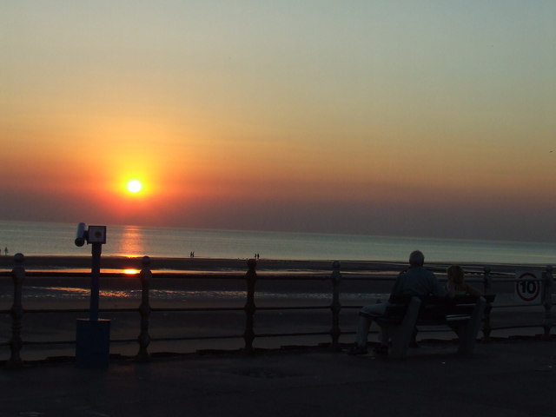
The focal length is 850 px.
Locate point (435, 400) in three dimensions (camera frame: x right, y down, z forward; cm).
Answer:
(152, 186, 818)

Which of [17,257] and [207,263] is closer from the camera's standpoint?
[17,257]

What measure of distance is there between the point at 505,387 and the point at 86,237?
4.89 m

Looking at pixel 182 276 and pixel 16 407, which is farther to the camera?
pixel 182 276

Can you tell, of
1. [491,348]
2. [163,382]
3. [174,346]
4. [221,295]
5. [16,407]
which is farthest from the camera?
[221,295]

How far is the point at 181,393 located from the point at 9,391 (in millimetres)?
1594

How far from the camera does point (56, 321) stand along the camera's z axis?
71.1ft

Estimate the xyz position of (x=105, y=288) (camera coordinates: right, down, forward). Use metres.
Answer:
(-7.50, 3.49, 36.78)

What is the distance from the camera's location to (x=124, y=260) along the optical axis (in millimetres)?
75250

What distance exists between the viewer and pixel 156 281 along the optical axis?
4347 centimetres

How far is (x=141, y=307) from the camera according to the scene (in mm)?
10352

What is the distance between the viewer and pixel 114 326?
21078 millimetres

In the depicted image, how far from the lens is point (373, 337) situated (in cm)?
1873

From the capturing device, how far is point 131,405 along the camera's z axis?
24.4 ft

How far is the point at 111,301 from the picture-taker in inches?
1171

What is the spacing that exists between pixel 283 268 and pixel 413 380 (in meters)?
61.1

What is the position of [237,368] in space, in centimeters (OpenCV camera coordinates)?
(-47, 188, 991)

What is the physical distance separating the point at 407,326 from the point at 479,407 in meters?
3.22

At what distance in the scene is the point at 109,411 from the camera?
7145mm

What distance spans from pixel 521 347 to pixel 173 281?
3187cm

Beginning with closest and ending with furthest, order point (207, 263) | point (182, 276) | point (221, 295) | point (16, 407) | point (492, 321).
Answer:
point (16, 407) → point (182, 276) → point (492, 321) → point (221, 295) → point (207, 263)

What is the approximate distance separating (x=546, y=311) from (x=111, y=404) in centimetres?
924

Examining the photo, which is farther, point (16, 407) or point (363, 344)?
point (363, 344)
